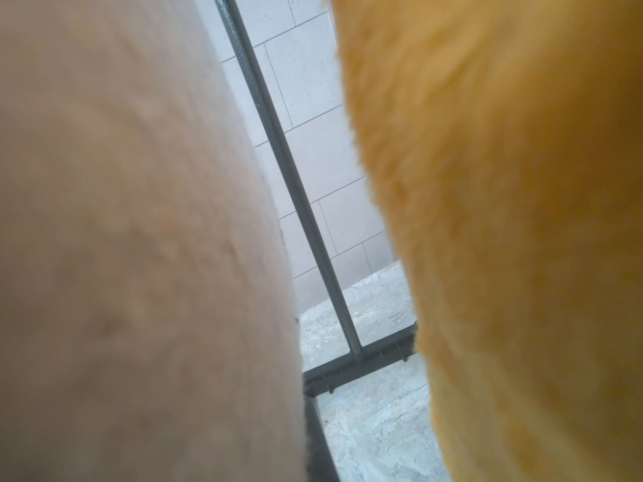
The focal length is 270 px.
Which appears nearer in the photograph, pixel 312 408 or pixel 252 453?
pixel 252 453

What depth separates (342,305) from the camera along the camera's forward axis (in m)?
0.341

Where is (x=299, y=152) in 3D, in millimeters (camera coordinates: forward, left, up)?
(534, 46, 159)

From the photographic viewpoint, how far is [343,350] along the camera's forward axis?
1.390ft

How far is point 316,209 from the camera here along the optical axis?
571 millimetres

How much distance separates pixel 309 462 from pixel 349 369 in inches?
12.58

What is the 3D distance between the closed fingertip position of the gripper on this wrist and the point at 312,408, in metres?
0.020

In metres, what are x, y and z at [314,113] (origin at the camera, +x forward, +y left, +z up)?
(0.525, 0.018, 0.223)

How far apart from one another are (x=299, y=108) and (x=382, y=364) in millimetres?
431

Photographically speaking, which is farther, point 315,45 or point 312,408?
point 315,45

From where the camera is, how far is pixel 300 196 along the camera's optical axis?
28.7cm

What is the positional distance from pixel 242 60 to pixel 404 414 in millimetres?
375

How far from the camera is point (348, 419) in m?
0.324

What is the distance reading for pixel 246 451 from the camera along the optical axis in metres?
0.048

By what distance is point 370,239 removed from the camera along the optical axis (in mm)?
626

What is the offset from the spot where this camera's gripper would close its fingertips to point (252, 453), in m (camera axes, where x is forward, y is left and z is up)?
(-0.041, 0.002, 0.016)

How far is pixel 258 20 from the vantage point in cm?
46.2

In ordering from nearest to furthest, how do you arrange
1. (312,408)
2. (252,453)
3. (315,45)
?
(252,453)
(312,408)
(315,45)

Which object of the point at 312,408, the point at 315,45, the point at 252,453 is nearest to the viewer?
the point at 252,453

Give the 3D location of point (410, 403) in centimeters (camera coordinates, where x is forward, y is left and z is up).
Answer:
(31.7, -10.0, -17.6)

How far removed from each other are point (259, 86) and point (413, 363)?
34.7cm

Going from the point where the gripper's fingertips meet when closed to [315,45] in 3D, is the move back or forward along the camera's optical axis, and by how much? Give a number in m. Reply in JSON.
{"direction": "forward", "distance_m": 0.406}

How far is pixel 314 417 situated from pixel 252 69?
256mm

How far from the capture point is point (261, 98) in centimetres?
25.1

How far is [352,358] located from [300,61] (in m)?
0.473
